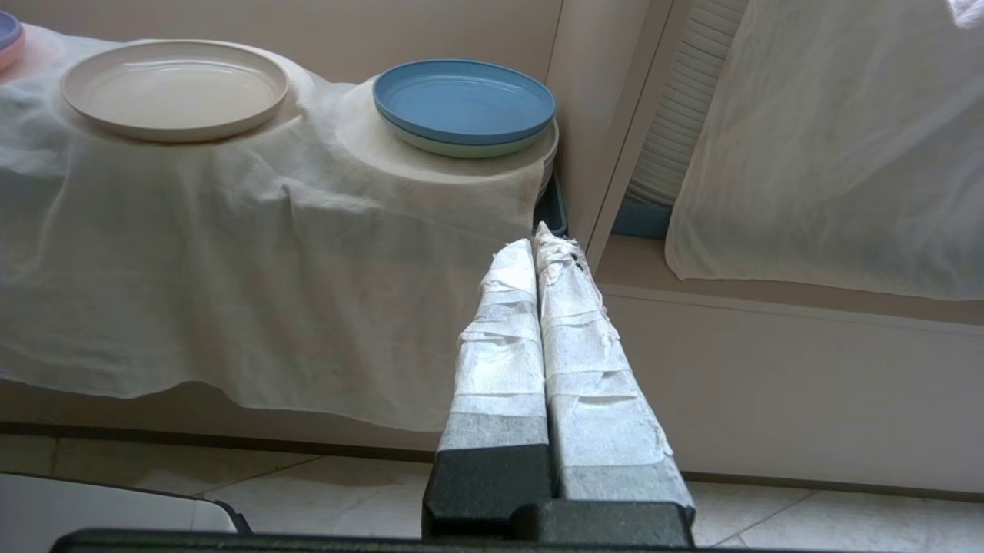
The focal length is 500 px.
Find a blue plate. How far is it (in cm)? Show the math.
Position in the image: (456, 100)
Edges: (374, 96), (554, 107)
Span in the image = sqrt((554 - 374)^2 + (107 - 96)^2) = 180 px
Actual span ≈ 19.2 cm
Distance from the camera = focal length * actual span / span in the image = 500 * 19.2 / 180 = 53.3 cm
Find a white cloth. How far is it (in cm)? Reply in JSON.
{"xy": [832, 198], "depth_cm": 53.8}
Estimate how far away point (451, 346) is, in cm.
53.7
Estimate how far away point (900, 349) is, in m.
0.564
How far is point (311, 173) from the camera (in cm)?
47.4
